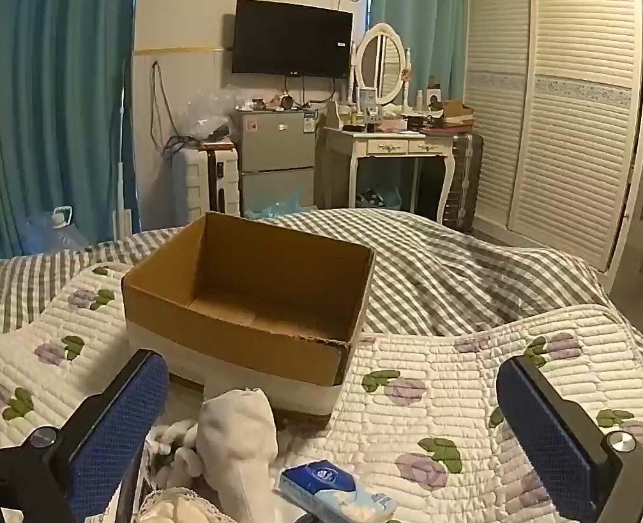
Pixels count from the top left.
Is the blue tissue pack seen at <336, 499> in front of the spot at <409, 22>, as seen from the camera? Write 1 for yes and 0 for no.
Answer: 1
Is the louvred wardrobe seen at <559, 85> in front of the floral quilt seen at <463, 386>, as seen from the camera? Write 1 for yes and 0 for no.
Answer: 0
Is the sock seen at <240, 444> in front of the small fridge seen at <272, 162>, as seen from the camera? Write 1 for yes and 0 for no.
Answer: 1
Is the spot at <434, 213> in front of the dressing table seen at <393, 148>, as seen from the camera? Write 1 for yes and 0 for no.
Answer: 0
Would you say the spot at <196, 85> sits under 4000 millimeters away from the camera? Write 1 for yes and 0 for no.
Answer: 1
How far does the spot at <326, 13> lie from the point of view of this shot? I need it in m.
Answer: 2.005 meters
